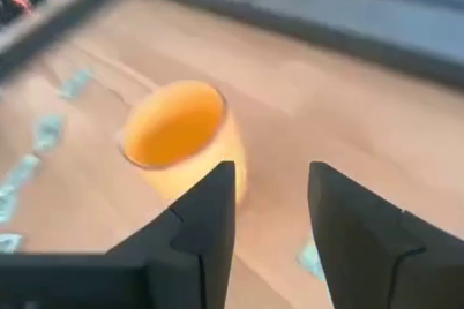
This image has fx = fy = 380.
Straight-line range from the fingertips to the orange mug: 0.222 m.
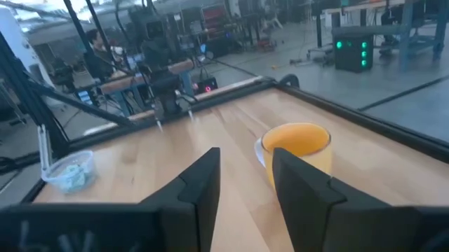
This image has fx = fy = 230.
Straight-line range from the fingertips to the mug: 0.236 m.
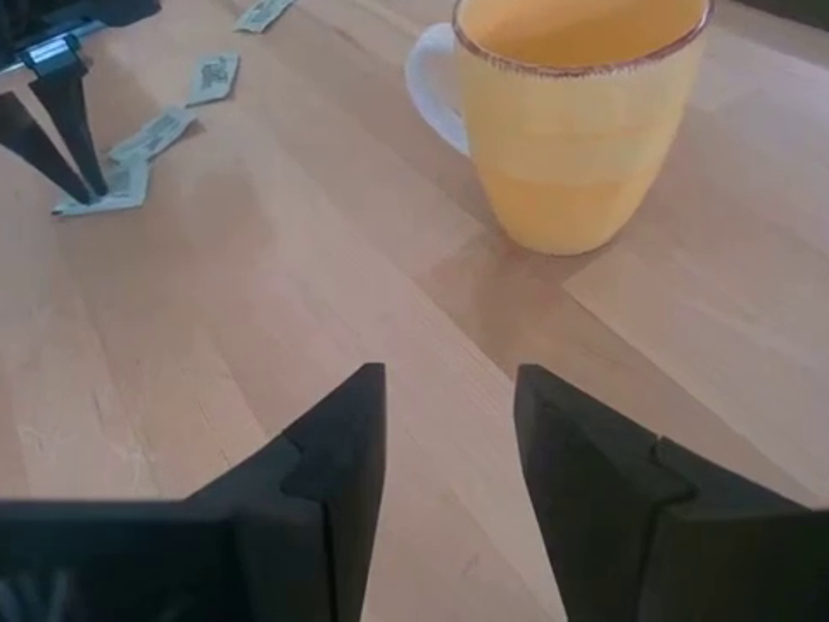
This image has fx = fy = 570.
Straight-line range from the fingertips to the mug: 0.122 m.
